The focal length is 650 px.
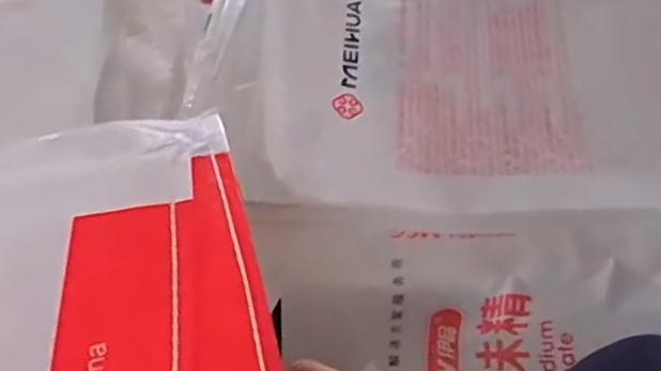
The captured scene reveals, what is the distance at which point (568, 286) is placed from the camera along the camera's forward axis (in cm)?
85.2

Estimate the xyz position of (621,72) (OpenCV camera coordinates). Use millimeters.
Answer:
(458, -179, 964)

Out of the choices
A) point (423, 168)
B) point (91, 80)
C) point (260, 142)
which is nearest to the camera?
point (91, 80)

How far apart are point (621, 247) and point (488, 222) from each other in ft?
0.61

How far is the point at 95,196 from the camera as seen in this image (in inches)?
24.51

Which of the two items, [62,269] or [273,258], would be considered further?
[273,258]

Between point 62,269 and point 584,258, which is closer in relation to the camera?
point 62,269

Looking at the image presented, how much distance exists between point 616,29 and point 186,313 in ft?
2.74

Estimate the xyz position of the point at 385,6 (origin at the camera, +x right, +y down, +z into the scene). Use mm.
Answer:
(91, -288, 1046)

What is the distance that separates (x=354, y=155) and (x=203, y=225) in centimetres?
34.2

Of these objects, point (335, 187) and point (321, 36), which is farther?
point (321, 36)

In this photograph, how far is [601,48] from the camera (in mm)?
1000

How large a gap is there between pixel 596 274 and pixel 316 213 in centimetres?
38.9

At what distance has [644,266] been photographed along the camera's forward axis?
0.83m

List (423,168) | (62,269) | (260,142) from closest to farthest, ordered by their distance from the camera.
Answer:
1. (62,269)
2. (260,142)
3. (423,168)

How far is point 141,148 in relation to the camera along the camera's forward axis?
0.65 m

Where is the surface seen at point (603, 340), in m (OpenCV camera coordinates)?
(0.374, 0.213, 0.842)

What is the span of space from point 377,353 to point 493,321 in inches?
6.47

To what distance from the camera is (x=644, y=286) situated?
2.740 feet

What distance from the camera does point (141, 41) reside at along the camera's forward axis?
0.84 meters

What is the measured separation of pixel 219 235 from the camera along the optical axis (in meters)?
0.58

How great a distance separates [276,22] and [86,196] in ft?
1.36

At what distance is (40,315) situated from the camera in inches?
21.84
